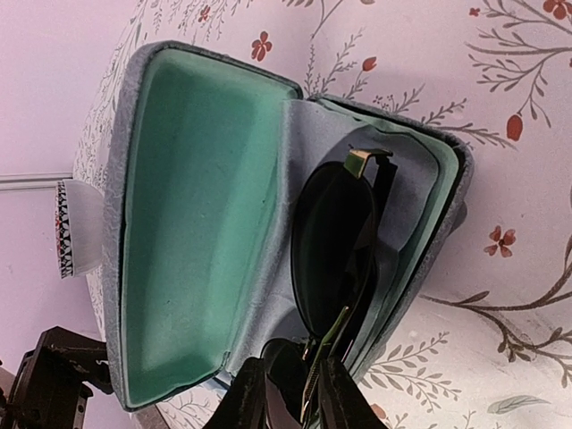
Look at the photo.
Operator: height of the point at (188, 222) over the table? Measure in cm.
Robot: 5.4 centimetres
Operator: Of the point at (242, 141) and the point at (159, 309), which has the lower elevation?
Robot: The point at (242, 141)
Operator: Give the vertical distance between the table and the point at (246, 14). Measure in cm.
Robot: 0.0 centimetres
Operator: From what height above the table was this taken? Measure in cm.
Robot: 10.8 centimetres
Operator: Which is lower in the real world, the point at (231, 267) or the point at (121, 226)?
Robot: The point at (231, 267)
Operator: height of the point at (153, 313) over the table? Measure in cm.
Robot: 6.6 centimetres
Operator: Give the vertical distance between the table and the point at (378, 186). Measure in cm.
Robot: 2.1 centimetres
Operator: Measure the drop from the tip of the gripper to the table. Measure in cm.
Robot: 4.1 centimetres
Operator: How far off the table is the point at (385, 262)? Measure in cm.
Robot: 1.6 centimetres
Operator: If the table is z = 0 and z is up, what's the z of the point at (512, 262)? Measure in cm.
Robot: 0.0 centimetres
